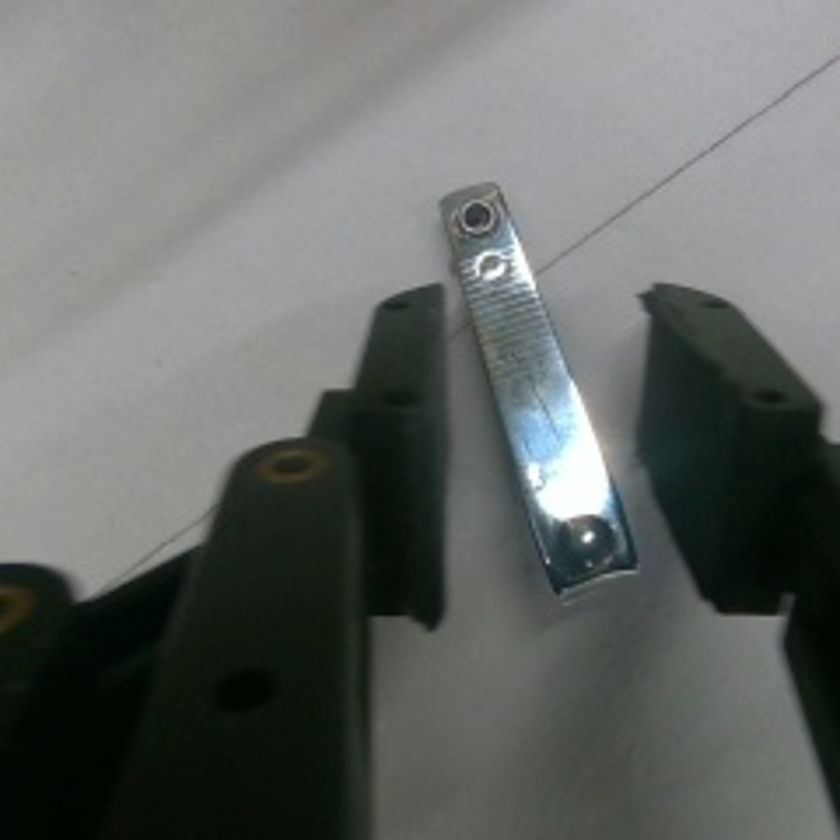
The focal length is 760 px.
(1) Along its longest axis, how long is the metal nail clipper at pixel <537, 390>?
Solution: Roughly 5.8 cm at its longest.
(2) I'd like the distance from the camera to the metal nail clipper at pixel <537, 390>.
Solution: Close to 10.4 cm.
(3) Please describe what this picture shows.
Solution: The picture shows a shiny metal nail clipper lying on a pale surface marked with a thin dark line, with the dark jaws of a gripper positioned on either side of it.
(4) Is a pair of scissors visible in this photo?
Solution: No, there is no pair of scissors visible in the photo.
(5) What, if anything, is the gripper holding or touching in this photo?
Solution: The gripper does not appear to be holding anything, as its jaws are open on either side of a metal nail clipper.
